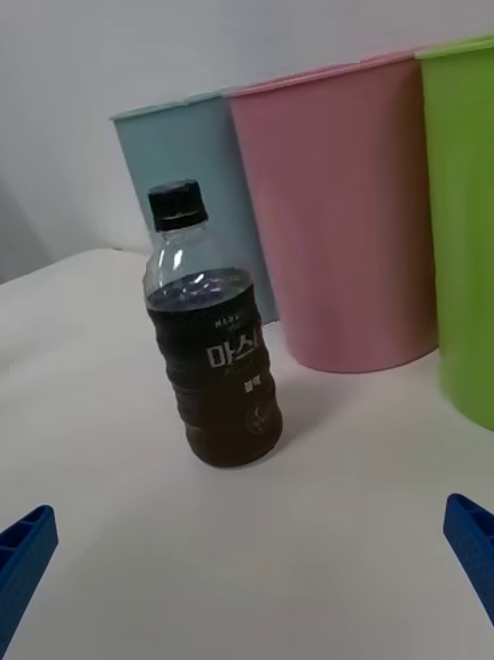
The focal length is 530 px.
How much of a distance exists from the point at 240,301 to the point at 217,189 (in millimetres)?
198

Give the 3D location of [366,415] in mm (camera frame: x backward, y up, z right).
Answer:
(-375, -62, 85)

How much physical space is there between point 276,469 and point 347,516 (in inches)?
2.51

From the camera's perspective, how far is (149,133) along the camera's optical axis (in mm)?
467

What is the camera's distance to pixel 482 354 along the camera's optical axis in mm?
316

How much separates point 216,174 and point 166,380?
0.19 metres

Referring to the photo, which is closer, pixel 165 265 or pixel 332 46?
pixel 165 265

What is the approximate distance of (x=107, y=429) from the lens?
1.423 feet

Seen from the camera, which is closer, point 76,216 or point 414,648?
point 414,648

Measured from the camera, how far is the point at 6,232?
1.35 metres

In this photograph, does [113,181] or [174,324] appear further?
[113,181]

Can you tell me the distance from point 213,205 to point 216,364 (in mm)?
213

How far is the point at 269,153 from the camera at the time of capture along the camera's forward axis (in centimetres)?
37.1

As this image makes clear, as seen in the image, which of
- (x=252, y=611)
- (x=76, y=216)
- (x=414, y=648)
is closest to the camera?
(x=414, y=648)

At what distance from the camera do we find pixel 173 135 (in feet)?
1.51

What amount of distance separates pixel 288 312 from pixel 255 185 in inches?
4.10

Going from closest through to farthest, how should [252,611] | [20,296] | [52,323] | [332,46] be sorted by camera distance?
[252,611]
[332,46]
[52,323]
[20,296]

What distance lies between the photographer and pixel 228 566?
278 millimetres

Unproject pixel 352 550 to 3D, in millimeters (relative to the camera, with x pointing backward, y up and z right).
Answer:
(-270, -117, 56)

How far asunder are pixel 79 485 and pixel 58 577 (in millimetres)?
83

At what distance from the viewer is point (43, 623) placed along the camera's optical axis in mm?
269

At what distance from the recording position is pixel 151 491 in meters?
0.35

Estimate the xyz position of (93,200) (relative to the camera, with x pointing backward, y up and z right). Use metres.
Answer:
(-0.959, 0.232, -0.276)
